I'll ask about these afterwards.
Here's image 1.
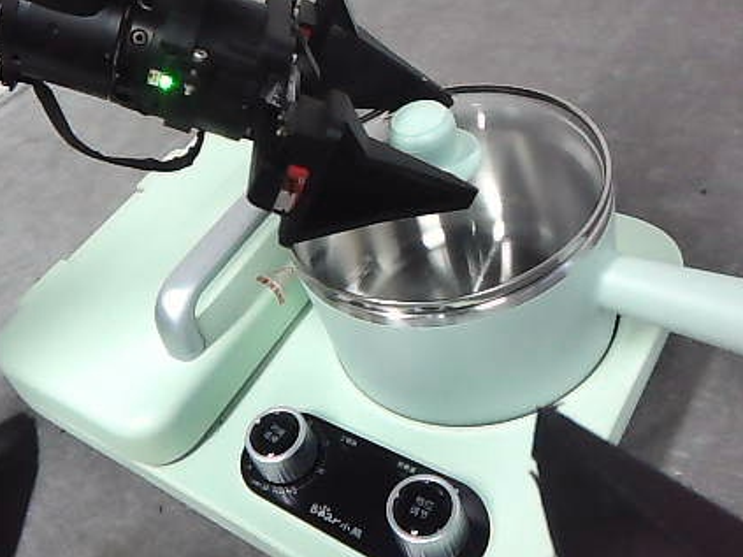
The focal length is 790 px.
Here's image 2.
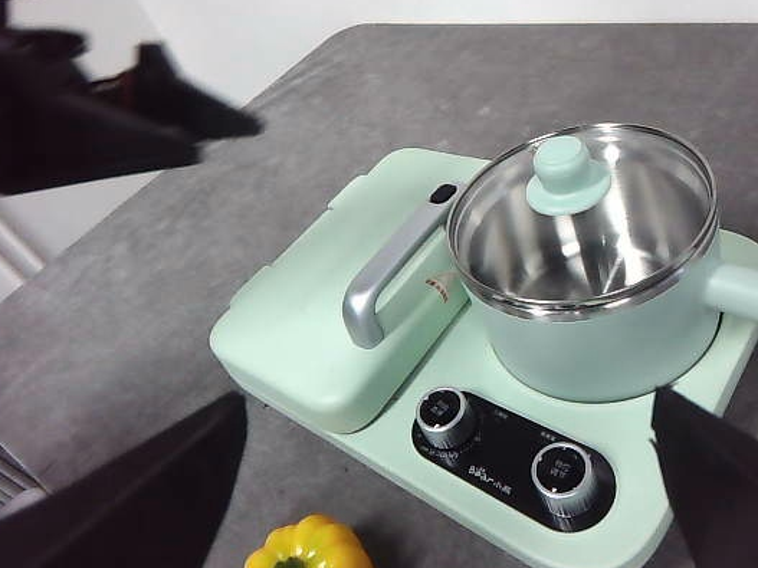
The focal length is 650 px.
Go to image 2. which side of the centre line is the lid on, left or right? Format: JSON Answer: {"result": "right"}
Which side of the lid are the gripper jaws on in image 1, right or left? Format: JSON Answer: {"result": "left"}
